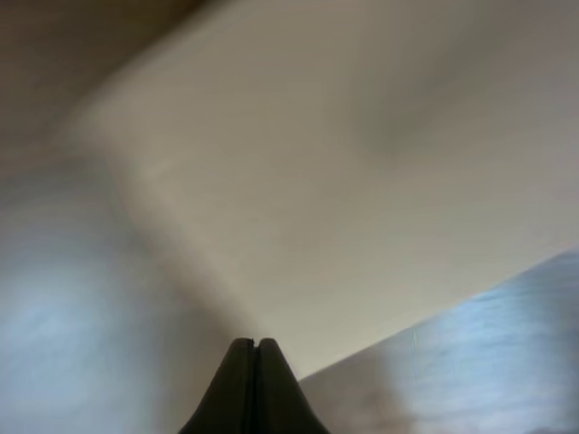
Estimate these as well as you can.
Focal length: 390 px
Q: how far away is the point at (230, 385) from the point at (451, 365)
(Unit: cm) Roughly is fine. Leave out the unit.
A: 29
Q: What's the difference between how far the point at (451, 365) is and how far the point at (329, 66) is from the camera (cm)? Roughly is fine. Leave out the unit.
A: 10
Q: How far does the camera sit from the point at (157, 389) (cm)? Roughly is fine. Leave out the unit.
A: 30
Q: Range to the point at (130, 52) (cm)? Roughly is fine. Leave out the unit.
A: 20
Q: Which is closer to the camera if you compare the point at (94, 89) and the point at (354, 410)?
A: point at (94, 89)
